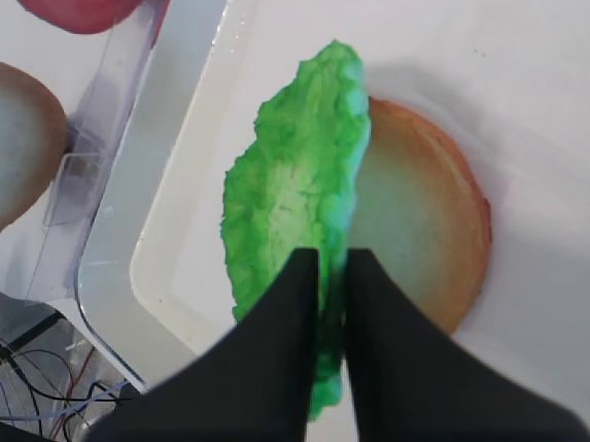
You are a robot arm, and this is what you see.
If we only count the gripper's forward direction, how far is the tray located at [166, 258] from the fingertips?
Answer: 4.8 inches.
If we only count the gripper's forward direction, how far is the lettuce located at [293, 206] from the fingertips?
Answer: 0.8 inches.
For the gripper to line up with the lettuce located at [293, 206], what vertical move in the gripper's frame is needed?
Answer: Up 0.4 inches.
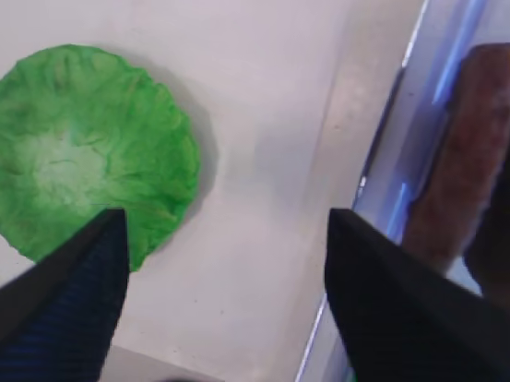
If we only count the gripper's forward direction, how far is the lettuce from the fingertips?
Answer: 4.0 inches.
